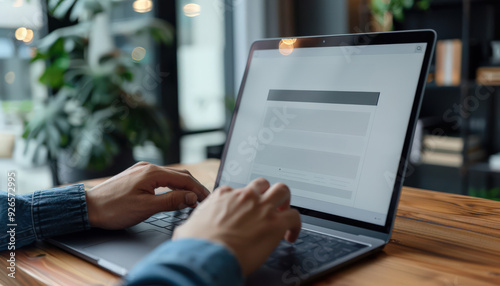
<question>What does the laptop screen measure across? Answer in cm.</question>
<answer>Somewhere near 26.1 cm.</answer>
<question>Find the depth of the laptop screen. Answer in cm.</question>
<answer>Somewhere near 86.0 cm.</answer>
